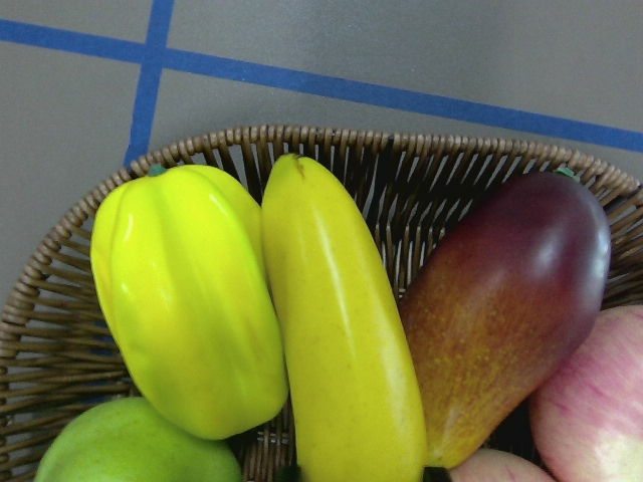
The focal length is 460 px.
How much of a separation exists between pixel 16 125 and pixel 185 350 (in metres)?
0.158

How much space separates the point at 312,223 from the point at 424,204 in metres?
0.089

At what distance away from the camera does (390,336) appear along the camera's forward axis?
0.440 ft

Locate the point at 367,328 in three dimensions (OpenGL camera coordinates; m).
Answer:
(0.013, -0.025, -0.132)

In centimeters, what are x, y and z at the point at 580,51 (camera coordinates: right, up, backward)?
(13.5, 9.8, -24.1)

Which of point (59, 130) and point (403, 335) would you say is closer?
point (403, 335)

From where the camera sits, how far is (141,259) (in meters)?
0.142

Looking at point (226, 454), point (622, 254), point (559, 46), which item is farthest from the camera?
point (559, 46)

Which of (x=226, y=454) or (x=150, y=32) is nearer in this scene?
(x=226, y=454)

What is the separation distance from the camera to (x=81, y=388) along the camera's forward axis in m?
0.202

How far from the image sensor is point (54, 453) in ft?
0.533

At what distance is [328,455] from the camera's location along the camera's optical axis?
0.132 m

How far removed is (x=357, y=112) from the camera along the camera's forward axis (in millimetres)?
233

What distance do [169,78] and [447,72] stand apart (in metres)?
0.140

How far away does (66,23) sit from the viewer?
225mm

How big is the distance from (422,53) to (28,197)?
0.678ft

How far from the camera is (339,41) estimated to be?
0.765ft

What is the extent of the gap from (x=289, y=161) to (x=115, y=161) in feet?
0.379

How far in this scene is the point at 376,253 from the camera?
14.5 cm

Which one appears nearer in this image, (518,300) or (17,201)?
(518,300)

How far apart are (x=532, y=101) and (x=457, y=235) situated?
0.352 feet

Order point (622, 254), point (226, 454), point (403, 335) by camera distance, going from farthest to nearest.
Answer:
point (622, 254) → point (226, 454) → point (403, 335)

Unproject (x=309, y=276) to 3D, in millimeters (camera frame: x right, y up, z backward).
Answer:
(-4, -11, -137)
